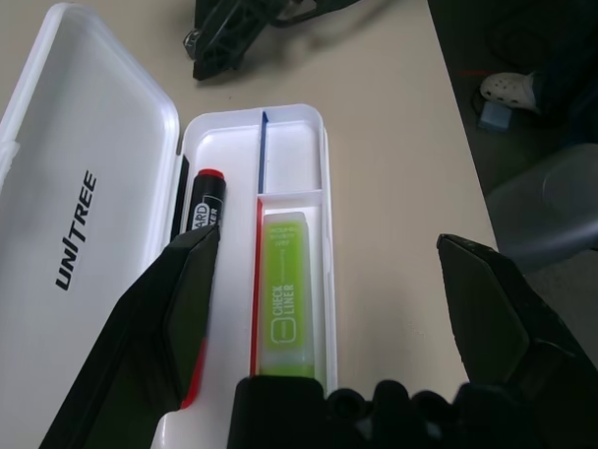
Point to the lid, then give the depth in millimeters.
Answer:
(76, 188), 168 millimeters

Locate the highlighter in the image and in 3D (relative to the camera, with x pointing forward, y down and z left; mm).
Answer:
(291, 295), at (185, 34, 3)

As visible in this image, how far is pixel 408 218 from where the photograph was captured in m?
0.215

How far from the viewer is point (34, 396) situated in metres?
0.137

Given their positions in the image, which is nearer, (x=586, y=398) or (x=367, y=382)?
(x=586, y=398)

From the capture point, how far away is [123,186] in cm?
19.5

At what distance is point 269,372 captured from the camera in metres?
0.172

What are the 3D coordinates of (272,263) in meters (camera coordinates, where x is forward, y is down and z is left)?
(0.194, 0.019, 0.013)

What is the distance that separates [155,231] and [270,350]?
0.295 feet

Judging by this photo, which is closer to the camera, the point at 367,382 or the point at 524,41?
the point at 367,382

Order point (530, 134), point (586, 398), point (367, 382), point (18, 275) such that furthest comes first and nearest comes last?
point (530, 134)
point (367, 382)
point (18, 275)
point (586, 398)

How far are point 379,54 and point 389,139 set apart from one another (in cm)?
7.4

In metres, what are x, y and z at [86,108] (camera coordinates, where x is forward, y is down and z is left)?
(0.179, -0.053, 0.097)

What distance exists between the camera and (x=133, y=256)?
195 mm

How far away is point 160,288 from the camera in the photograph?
0.288ft

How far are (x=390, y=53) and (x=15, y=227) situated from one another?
0.244 m

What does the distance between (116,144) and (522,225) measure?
1.116ft

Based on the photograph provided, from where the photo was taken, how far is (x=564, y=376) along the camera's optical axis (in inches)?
2.83

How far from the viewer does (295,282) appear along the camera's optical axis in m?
0.188
